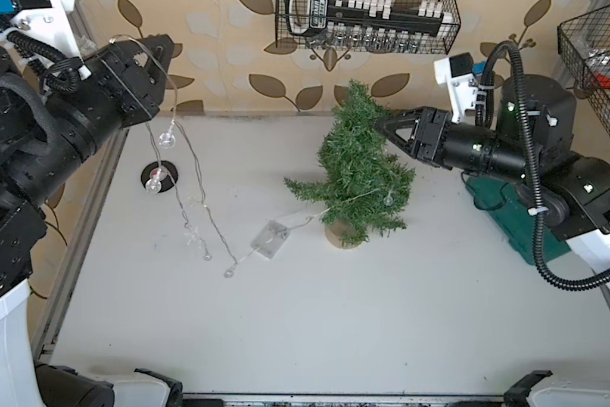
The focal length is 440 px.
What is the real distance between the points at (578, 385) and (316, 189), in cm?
47.6
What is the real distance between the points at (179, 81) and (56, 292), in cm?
58.7
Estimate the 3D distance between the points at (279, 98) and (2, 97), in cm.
96.7
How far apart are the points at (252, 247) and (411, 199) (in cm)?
36.3
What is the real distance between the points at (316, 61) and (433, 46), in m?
0.330
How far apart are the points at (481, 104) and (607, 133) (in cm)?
37.9
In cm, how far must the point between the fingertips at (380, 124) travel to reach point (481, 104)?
13.4
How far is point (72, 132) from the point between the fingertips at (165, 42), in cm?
15.0
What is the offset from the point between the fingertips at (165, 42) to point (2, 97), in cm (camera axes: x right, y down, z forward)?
-4.8, 8.1, -17.5
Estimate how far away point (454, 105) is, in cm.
54.4
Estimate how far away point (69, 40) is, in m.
0.359
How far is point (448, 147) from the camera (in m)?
0.537
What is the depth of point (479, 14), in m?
1.036
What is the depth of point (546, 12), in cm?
102.5
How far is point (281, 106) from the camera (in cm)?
124.7
